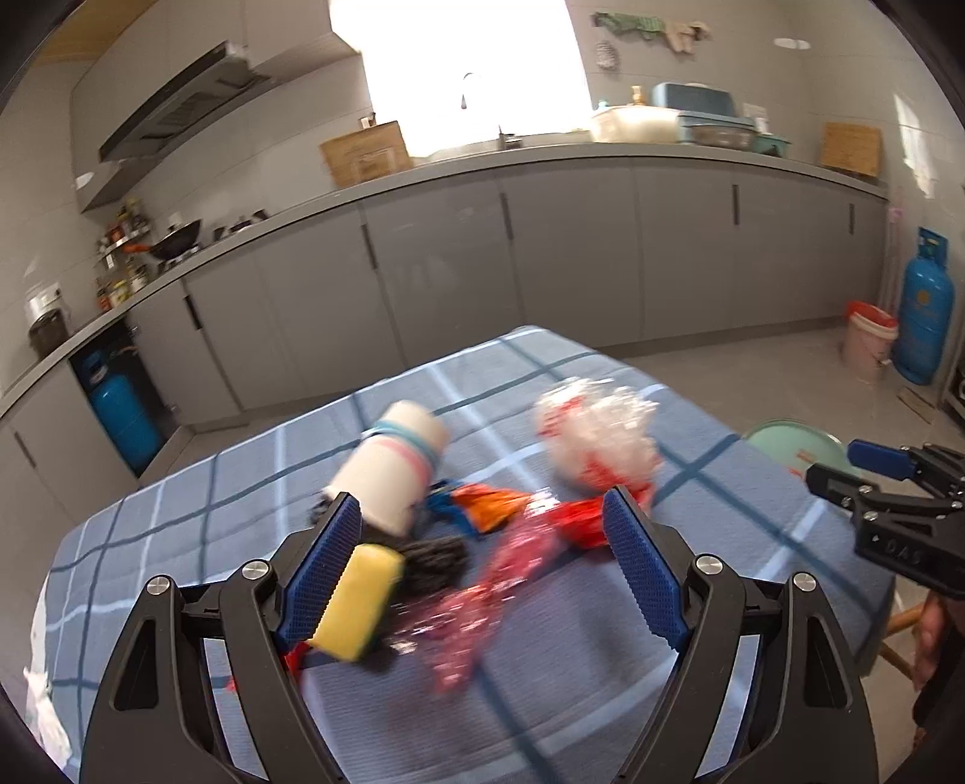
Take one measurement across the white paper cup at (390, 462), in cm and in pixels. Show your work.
Physical size ≈ 5.7 cm
Opposite edges: (360, 443), (429, 487)
Size in pixels = √((429 - 360)² + (487 - 443)²) = 82 px
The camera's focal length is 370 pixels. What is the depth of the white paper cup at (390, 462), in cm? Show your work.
Depth = focal length × physical size / size in pixels = 370 × 5.7 / 82 = 25.7 cm
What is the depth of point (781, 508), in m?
0.20
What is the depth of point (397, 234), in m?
1.05
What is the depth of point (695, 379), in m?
1.13
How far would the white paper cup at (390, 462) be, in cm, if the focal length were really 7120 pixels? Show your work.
Depth = focal length × physical size / size in pixels = 7120 × 5.7 / 82 = 494.9 cm
